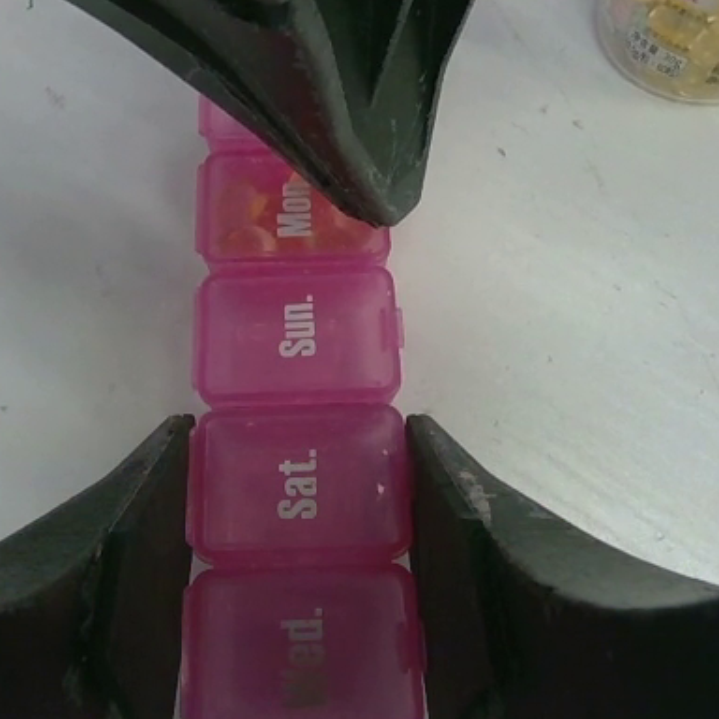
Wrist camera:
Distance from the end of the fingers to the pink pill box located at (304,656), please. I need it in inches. 2 inches
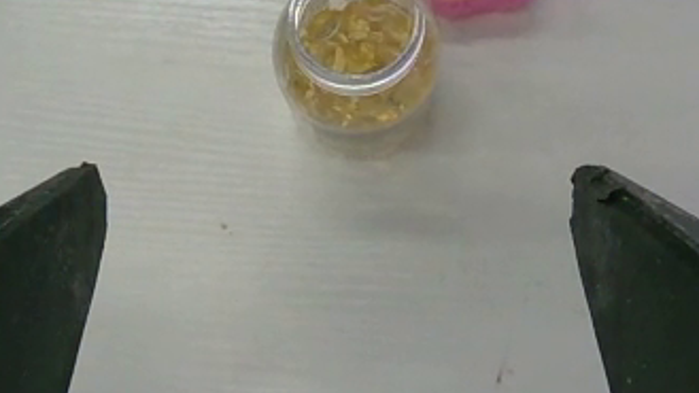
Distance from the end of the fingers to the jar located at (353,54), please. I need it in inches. 3 inches
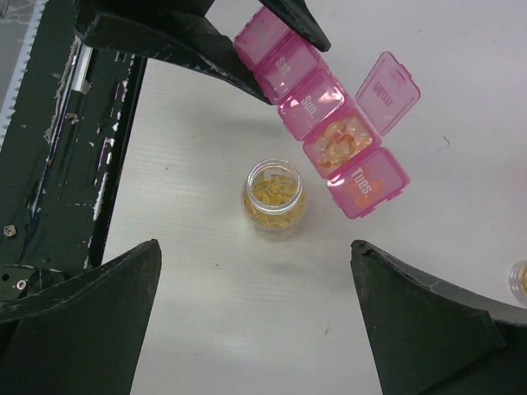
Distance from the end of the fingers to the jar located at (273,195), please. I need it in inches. 3 inches
